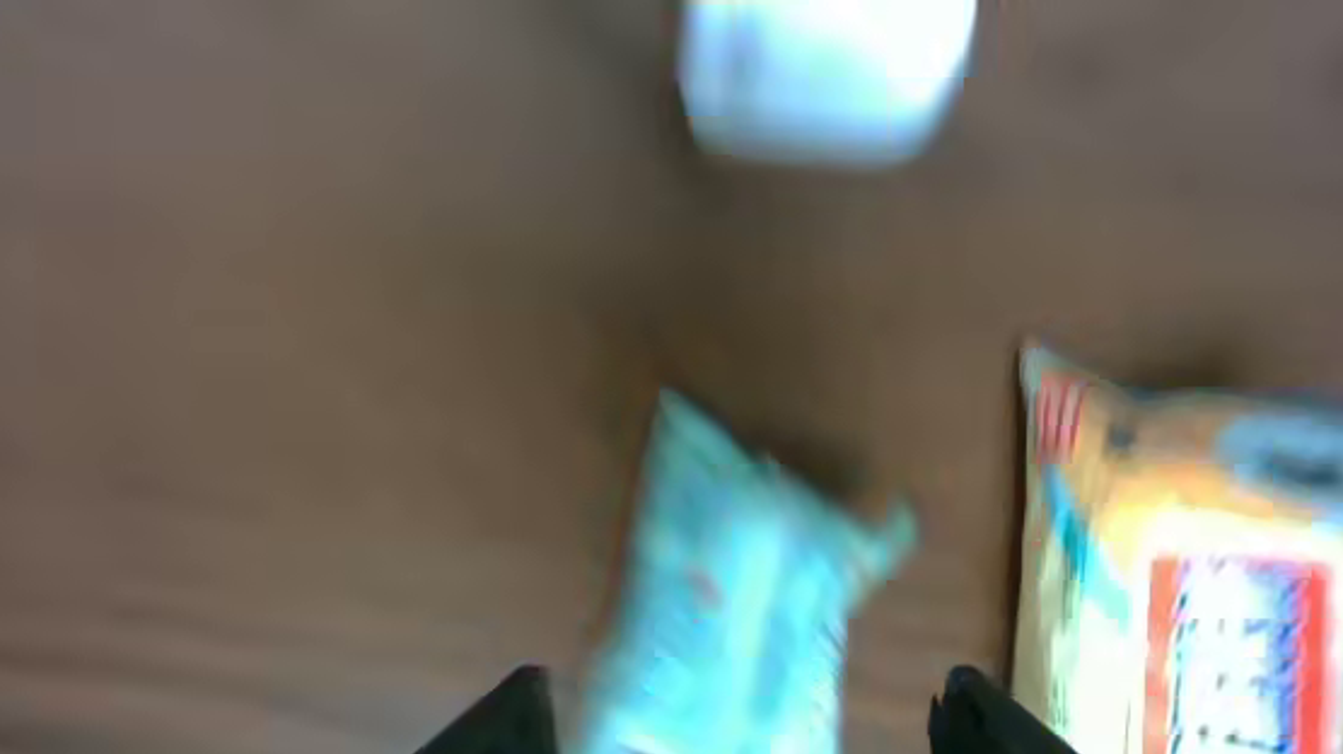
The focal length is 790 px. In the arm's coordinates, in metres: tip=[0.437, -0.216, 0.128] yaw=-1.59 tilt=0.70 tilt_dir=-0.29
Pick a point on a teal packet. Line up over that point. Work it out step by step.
Teal packet: pixel (701, 752)
Going straight down, the gripper lands at: (640, 658)
Error right in the image: about 0.014 m
Error up in the image: about -0.021 m
Image right, in the arm's axes = (cos(yaw), sin(yaw)) = (cos(-1.59), sin(-1.59)) = (-0.019, -1.000)
Image up, in the arm's axes = (-sin(yaw), cos(yaw)) = (1.000, -0.019)
Move = error right * image right + error up * image up = 0.014 * (-0.019, -1.000) + (-0.021) * (1.000, -0.019) = (-0.021, -0.014) m
Target = tip + move = (0.437, -0.216) + (-0.021, -0.014) = (0.416, -0.230) m
Distance to move = sqrt((-0.021)^2 + (-0.014)^2) = 0.025 m
Lined up to begin with (within 0.02 m)? 0.025 >= 0.02, so no
